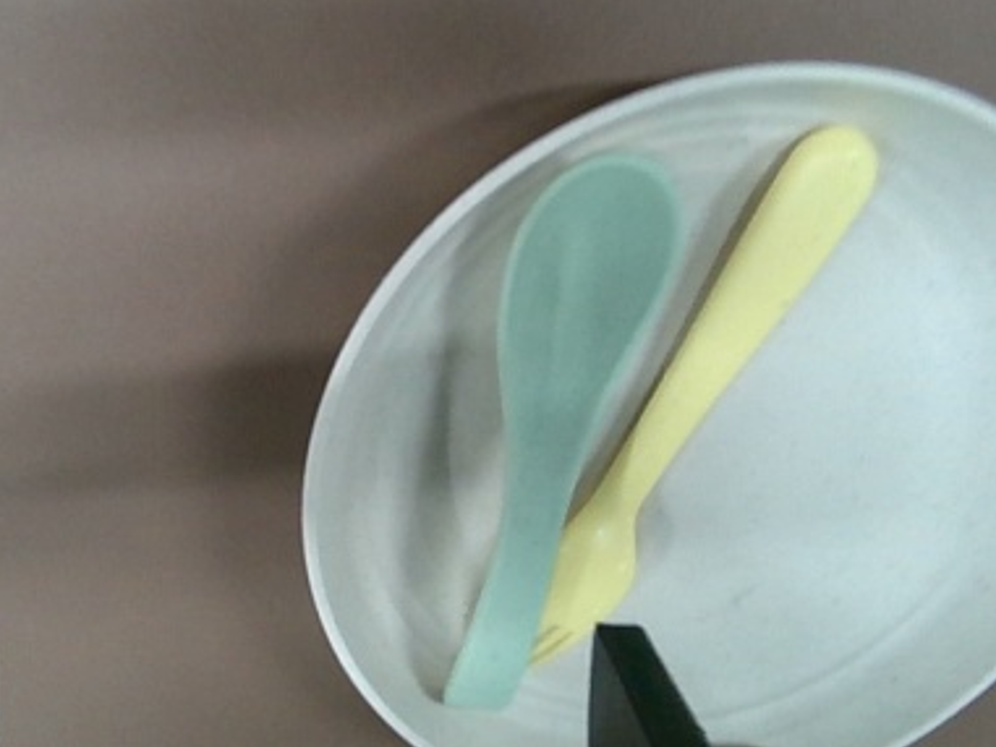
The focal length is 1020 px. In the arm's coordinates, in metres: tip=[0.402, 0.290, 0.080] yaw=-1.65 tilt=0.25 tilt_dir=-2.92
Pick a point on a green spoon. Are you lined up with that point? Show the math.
Green spoon: pixel (592, 259)
Spot straight below the gripper: (287, 435)
Error right in the image ≈ 0.068 m
Error up in the image ≈ 0.048 m
Image right, in the arm's axes = (cos(yaw), sin(yaw)) = (cos(-1.65), sin(-1.65)) = (-0.079, -0.997)
Image up, in the arm's axes = (-sin(yaw), cos(yaw)) = (0.997, -0.079)
Move = error right · image right + error up · image up = 0.068 · (-0.079, -0.997) + 0.048 · (0.997, -0.079) = (0.042, -0.072) m
Goal = tip + move = (0.402, 0.290) + (0.042, -0.072) = (0.444, 0.218) m
Length of the move = √(0.042² + (-0.072)²) = 0.083 m
Lined up (within 0.02 m)? 0.083 ≥ 0.02, so no
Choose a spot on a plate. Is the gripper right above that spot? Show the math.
Plate: pixel (887, 508)
Spot straight below the gripper: (287, 435)
Error right in the image ≈ 0.158 m
Error up in the image ≈ -0.031 m
Image right, in the arm's axes = (cos(yaw), sin(yaw)) = (cos(-1.65), sin(-1.65)) = (-0.079, -0.997)
Image up, in the arm's axes = (-sin(yaw), cos(yaw)) = (0.997, -0.079)
Move = error right · image right + error up · image up = 0.158 · (-0.079, -0.997) + (-0.031) · (0.997, -0.079) = (-0.043, -0.155) m
Goal = tip + move = (0.402, 0.290) + (-0.043, -0.155) = (0.359, 0.135) m
Length of the move = √((-0.043)² + (-0.155)²) = 0.161 m
Lined up (within 0.02 m)? 0.161 ≥ 0.02, so no
